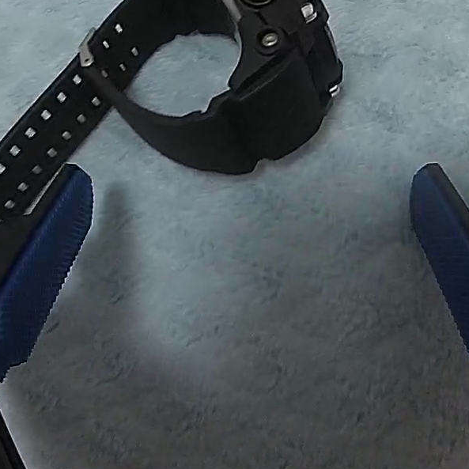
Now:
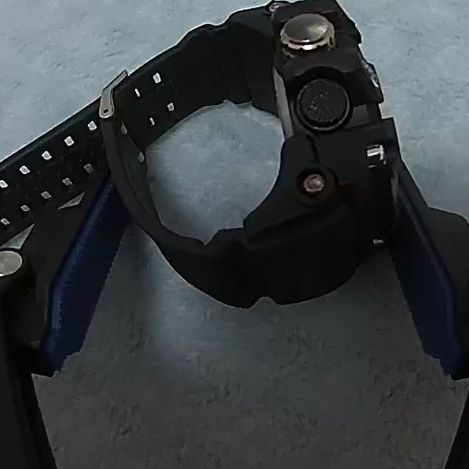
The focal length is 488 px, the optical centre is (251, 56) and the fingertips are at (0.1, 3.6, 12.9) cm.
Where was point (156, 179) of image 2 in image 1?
[140, 95]
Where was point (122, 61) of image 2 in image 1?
[105, 3]
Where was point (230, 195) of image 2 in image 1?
[200, 92]
